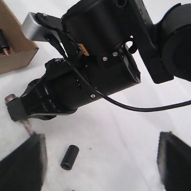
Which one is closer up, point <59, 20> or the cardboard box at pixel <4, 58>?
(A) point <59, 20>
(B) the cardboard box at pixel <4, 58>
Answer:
(A)
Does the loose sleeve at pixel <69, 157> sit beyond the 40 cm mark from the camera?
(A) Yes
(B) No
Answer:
(B)
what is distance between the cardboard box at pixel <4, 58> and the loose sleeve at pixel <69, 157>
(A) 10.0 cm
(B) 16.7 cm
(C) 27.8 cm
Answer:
(B)
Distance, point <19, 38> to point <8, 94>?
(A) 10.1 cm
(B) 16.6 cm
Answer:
(A)
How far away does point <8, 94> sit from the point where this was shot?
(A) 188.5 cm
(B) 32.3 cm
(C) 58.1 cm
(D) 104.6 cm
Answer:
(B)
